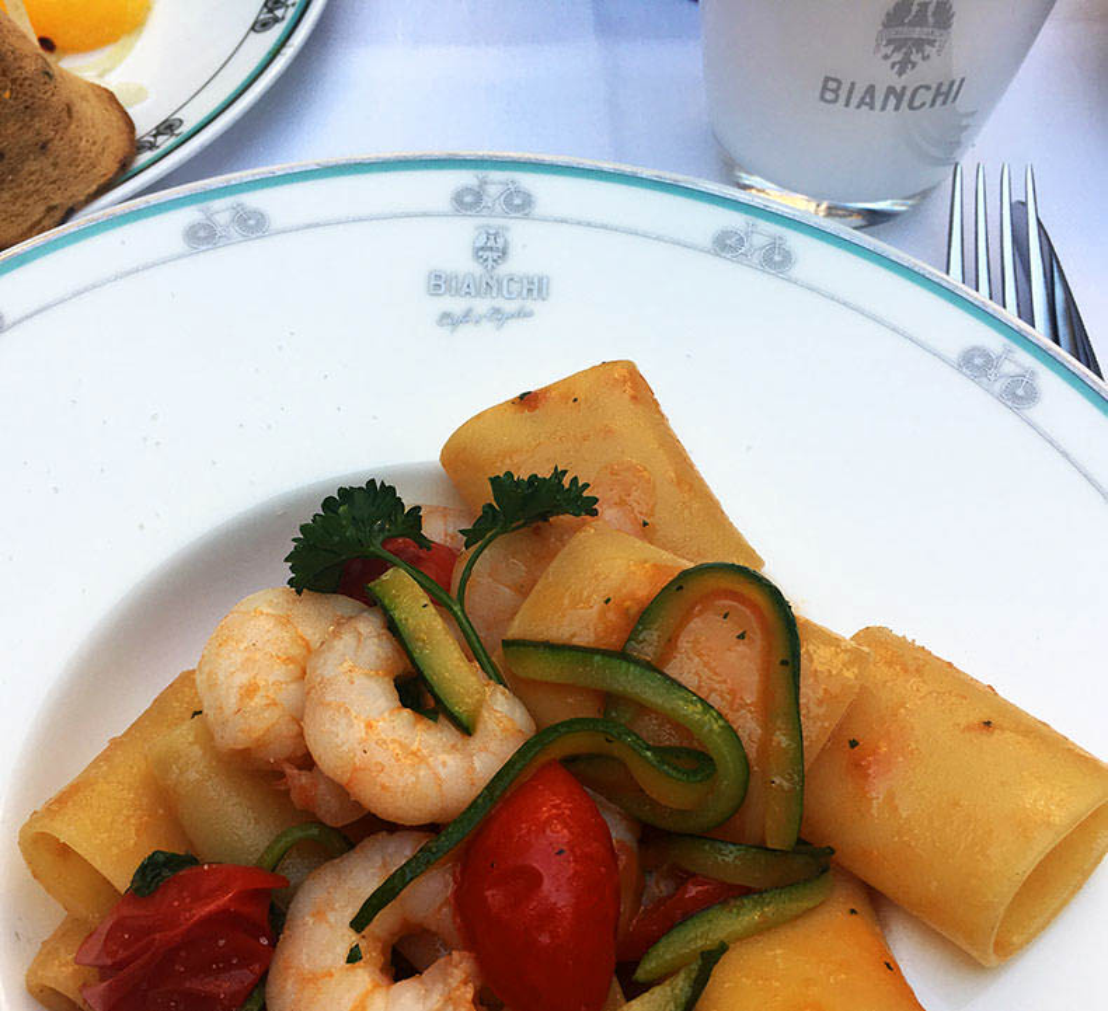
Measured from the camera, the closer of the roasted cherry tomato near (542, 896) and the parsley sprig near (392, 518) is the roasted cherry tomato.
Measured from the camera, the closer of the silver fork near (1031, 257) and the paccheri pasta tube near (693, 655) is the paccheri pasta tube.
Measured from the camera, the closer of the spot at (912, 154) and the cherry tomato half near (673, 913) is the cherry tomato half near (673, 913).
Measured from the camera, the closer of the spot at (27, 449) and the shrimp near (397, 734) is the shrimp near (397, 734).
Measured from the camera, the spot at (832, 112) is 29.5 centimeters away.
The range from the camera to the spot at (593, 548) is 24.1 centimeters.
